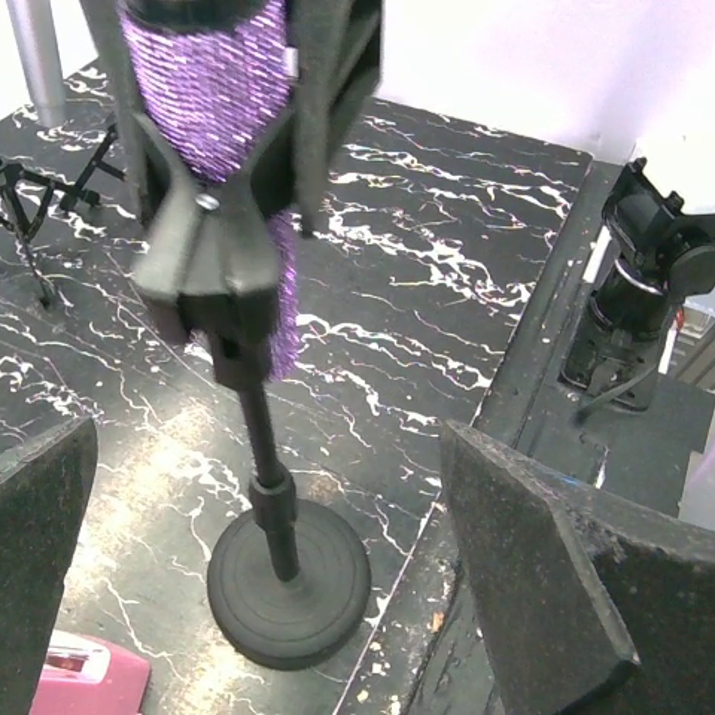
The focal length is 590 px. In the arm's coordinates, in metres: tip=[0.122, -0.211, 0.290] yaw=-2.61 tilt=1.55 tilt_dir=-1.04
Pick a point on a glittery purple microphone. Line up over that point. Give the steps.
Glittery purple microphone: pixel (216, 85)
Where the gripper would land: (279, 664)
Error right in the picture ~ -0.011 m
Error up in the picture ~ 0.064 m
Picture right, in the arm's axes = (cos(yaw), sin(yaw)) = (cos(-2.61), sin(-2.61)) = (-0.862, -0.507)
Picture up, in the arm's axes = (-sin(yaw), cos(yaw)) = (0.507, -0.862)
Move = error right * picture right + error up * picture up = -0.011 * (-0.862, -0.507) + 0.064 * (0.507, -0.862) = (0.042, -0.050) m
New position = tip + move = (0.122, -0.211) + (0.042, -0.050) = (0.164, -0.261) m
Length of the move = sqrt(0.042**2 + (-0.050)**2) = 0.065 m
Already lined up (within 0.02 m)? 0.065 >= 0.02, so no
